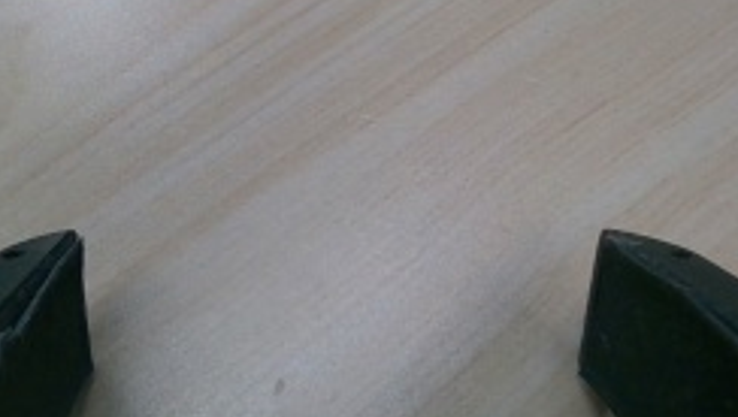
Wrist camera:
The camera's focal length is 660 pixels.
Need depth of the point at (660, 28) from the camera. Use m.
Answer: approximately 0.156 m
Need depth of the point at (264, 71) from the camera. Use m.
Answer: approximately 0.137 m
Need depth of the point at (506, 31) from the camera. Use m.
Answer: approximately 0.150 m
